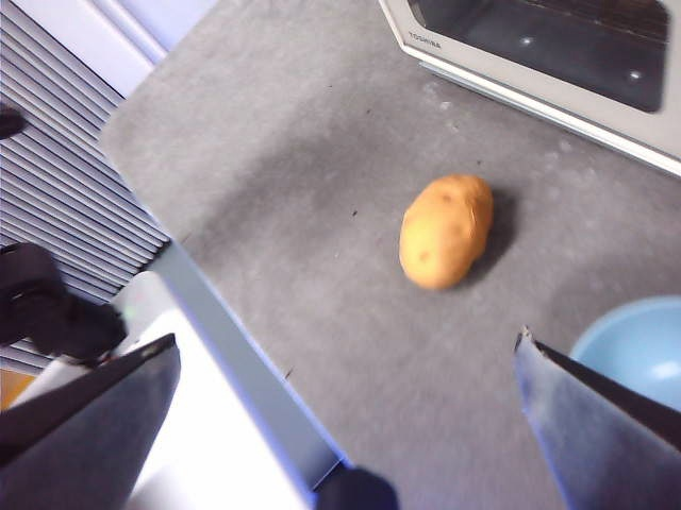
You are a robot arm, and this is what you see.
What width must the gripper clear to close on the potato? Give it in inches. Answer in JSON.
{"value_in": 2.6}

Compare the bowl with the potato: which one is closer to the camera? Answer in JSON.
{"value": "bowl"}

